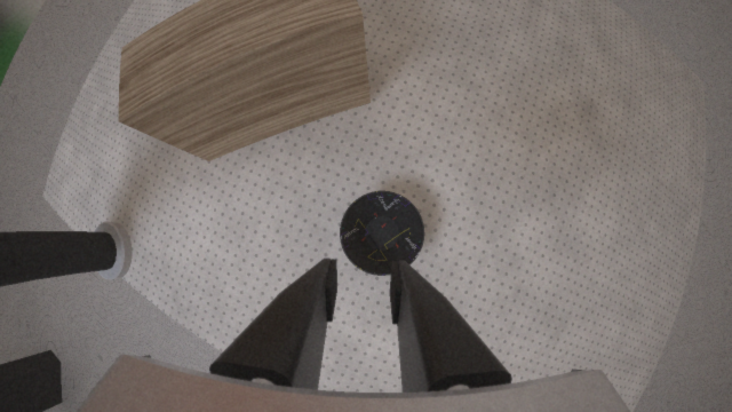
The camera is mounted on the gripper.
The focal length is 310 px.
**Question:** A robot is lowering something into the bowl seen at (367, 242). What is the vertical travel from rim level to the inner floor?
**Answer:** About 4.3 centimeters.

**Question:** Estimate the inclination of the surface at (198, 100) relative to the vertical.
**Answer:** About 0 deg.

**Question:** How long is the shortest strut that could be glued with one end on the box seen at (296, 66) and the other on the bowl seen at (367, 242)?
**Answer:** About 11.2 centimeters.

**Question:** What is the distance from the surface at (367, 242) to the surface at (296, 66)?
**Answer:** About 20.2 centimeters.

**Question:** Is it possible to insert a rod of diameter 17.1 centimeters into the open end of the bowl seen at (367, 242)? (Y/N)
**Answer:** N.

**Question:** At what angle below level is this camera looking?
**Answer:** About 84 deg.

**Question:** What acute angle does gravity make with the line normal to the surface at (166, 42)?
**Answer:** About 0 deg.

